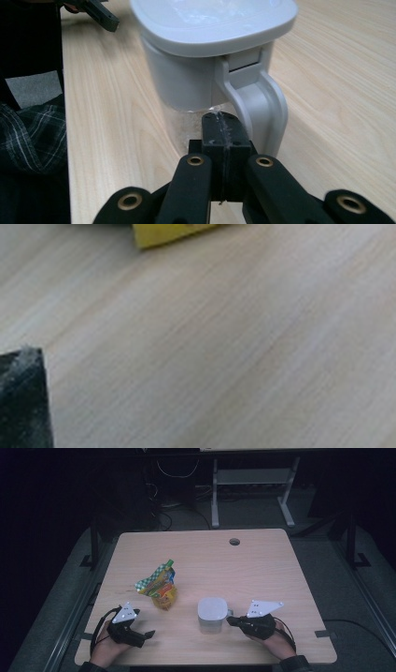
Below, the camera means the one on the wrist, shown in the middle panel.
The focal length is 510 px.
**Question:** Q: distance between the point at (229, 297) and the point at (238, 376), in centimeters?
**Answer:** Roughly 2.6 cm.

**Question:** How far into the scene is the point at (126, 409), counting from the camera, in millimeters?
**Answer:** Roughly 134 mm.

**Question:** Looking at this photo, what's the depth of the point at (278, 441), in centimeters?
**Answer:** Roughly 12.5 cm.

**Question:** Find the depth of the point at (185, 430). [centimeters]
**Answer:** Roughly 12.9 cm.

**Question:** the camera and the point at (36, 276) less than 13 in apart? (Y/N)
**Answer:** Y.

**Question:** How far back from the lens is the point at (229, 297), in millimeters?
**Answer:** Roughly 148 mm.

